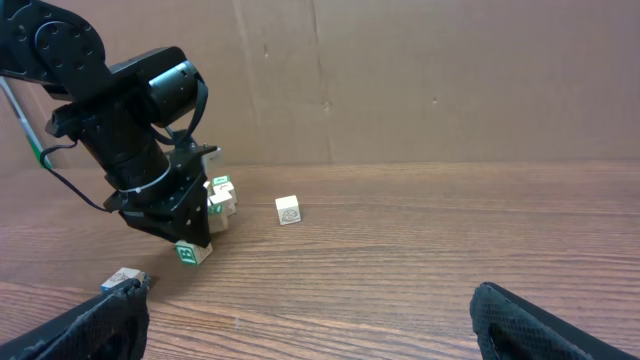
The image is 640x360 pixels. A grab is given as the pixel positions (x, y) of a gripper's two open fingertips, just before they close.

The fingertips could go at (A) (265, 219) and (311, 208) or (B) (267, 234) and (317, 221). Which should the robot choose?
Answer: A

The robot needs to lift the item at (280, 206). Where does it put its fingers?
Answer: [[272, 219], [306, 211]]

